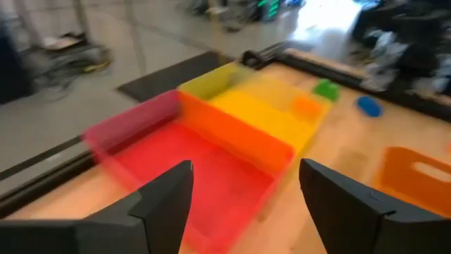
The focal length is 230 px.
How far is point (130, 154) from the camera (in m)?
0.374
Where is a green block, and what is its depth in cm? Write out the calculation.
Position in the image: (326, 89)
Edges: (317, 85), (339, 94)
Apparent size = sqrt((339 - 317)^2 + (94 - 85)^2) = 24 px
Real size ≈ 5.9 cm
Distance from the camera = focal length * real size / apparent size = 230 * 5.9 / 24 = 56.5 cm
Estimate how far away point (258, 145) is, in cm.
36.7
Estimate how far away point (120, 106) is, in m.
1.905
